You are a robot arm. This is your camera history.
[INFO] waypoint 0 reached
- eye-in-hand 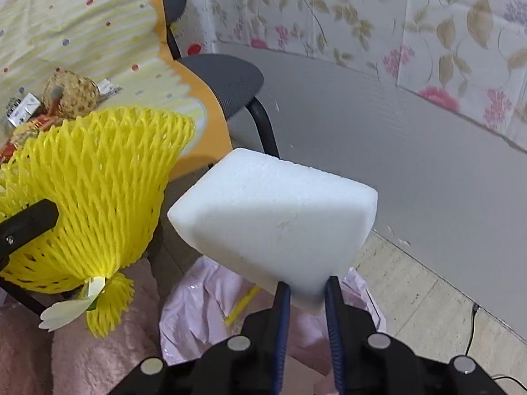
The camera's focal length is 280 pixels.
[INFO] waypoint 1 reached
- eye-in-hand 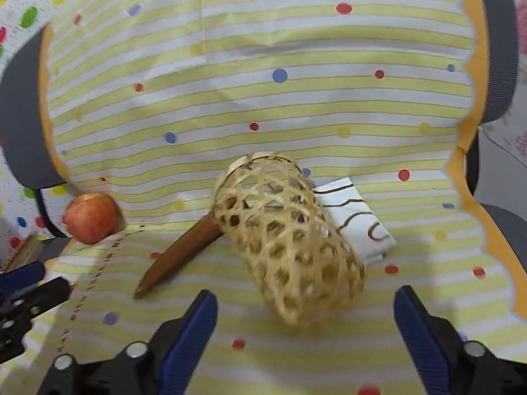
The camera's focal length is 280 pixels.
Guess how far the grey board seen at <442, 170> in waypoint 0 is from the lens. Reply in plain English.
Depth: 48.4 cm.

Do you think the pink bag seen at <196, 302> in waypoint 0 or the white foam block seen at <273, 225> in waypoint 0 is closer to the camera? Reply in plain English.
the white foam block

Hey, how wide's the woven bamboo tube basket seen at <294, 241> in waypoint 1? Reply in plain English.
Somewhere near 7.0 cm.

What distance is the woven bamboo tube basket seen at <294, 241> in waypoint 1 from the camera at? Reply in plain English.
It's 17.4 cm away.

